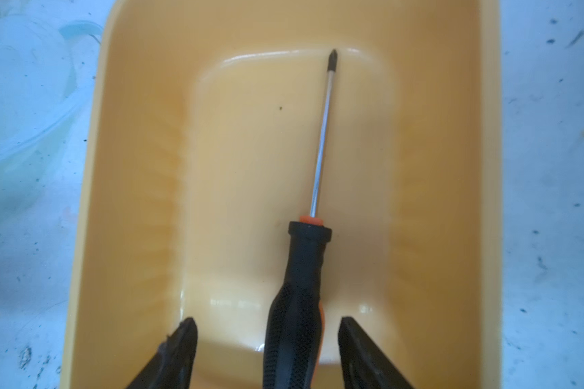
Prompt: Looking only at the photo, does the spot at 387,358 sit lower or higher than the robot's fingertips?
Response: lower

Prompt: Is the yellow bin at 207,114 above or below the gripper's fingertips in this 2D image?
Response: above

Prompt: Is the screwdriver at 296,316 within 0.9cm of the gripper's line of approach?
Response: no

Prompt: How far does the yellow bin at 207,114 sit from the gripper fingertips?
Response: 13.5cm

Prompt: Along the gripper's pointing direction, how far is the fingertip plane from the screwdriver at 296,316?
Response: 1.5cm

